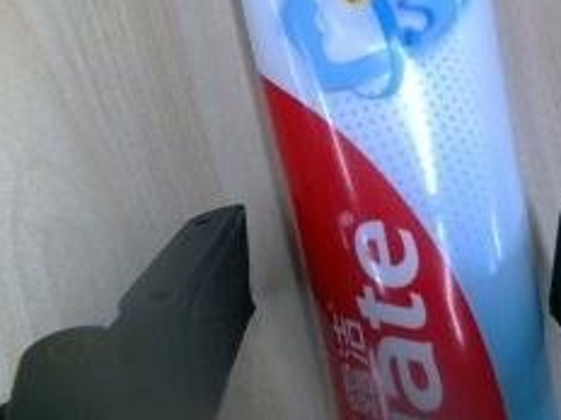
The spot at (172, 138) is less than 24 centimeters from camera, true?
yes
The spot at (463, 223) is less than 3.3 centimeters from camera, true?
no
The spot at (201, 170) is less than 29 centimeters from camera, true?
yes
The spot at (528, 264) is less than 10 centimeters from camera, true?
yes
The spot at (272, 394) is less than 6 centimeters from camera, true?
no
The spot at (368, 61) is less than 6 centimeters from camera, true?
no
Determine whether the spot at (332, 225) is located at a distance greater than 3 centimeters from the camera.
yes
dist the spot at (332, 225) to the spot at (463, 223)? Tell me briefly.
About 2.1 centimeters, straight-line.
